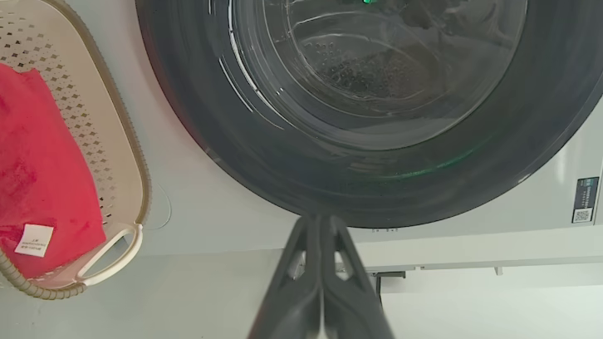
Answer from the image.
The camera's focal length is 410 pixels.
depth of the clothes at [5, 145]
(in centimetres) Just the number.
35.3
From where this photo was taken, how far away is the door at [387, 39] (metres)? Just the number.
0.468
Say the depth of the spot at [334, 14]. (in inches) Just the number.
18.5
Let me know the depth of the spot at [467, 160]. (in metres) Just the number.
0.446
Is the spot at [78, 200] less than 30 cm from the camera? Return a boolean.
false
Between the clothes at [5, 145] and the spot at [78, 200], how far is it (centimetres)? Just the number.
8.3
